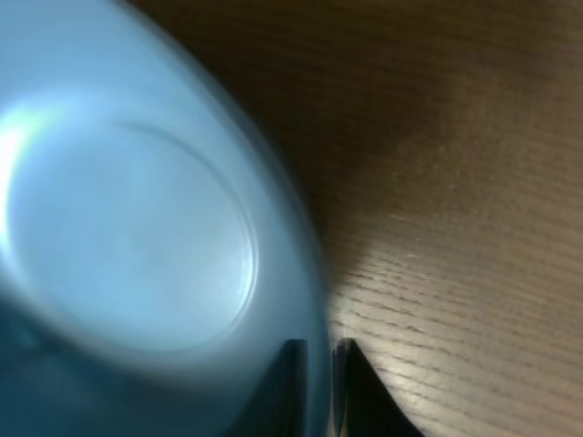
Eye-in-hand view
**Question:** Report the depth value at point (175, 281). (Unit: millimeters) Digits only.
**Answer:** 144

**Question:** Guess how far point (238, 251) is from the lens. (Unit: millimeters) Digits only.
**Answer:** 138

**Question:** Point (328, 259) is how far from the camera, in millimeters? Digits only.
**Answer:** 141

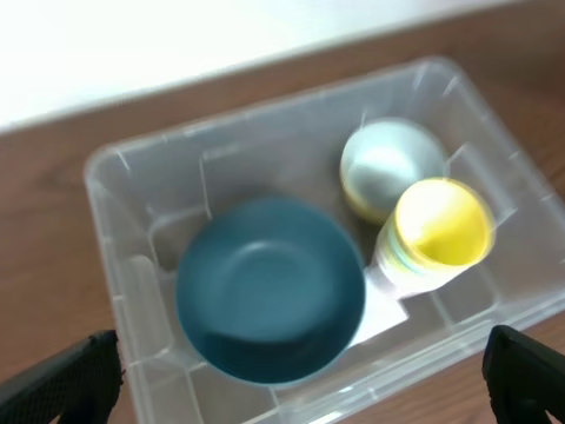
**Question:** Report the depth value at point (117, 125). (Unit: millimeters) Digits only.
**Answer:** 529

**Question:** Guess how far point (459, 171) is from the lens. (Unit: millimeters) Digits only.
**Answer:** 418

**Question:** Point (4, 41) is how far from the camera, in millimeters? Digits only.
**Answer:** 427

